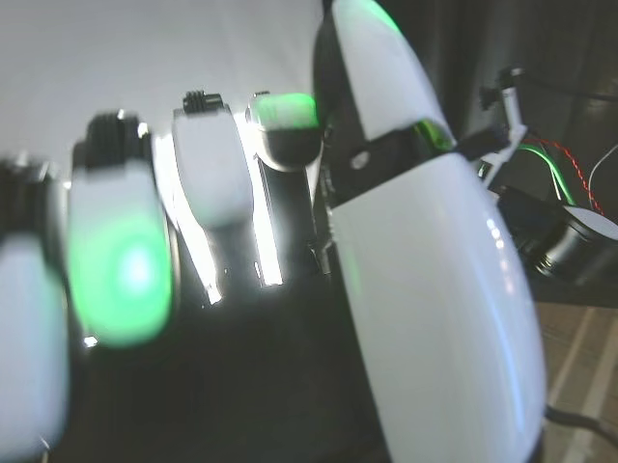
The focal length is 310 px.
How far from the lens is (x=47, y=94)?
28.0 cm

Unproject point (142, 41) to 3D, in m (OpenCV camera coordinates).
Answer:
(-0.181, -0.223, 0.317)

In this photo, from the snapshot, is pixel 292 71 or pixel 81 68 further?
pixel 292 71

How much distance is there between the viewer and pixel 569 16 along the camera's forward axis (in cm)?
52.0

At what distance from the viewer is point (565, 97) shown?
21.91 inches

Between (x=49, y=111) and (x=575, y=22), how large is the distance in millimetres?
828

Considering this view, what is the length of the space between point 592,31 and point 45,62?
0.84m

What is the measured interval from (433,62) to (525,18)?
179mm

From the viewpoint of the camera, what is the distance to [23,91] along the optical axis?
0.27 meters

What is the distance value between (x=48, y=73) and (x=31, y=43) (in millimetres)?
26

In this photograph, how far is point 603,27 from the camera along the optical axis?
51.5 cm

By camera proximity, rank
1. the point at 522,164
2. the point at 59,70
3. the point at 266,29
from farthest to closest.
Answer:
the point at 522,164
the point at 266,29
the point at 59,70

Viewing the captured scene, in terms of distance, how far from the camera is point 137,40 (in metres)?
0.31

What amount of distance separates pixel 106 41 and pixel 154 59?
0.157 ft

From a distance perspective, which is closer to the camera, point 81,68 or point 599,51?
point 81,68

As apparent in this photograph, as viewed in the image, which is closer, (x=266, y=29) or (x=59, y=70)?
(x=59, y=70)

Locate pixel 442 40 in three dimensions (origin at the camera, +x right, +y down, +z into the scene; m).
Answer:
(0.249, -0.392, 0.560)

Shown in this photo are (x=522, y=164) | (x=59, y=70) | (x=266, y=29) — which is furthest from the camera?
(x=522, y=164)

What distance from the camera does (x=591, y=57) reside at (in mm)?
527

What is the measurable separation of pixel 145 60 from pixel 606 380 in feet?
8.39

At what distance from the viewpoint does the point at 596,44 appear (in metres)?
0.52

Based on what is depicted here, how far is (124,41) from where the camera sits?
30.5cm

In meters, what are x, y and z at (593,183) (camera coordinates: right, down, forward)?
(0.617, -0.141, 0.636)
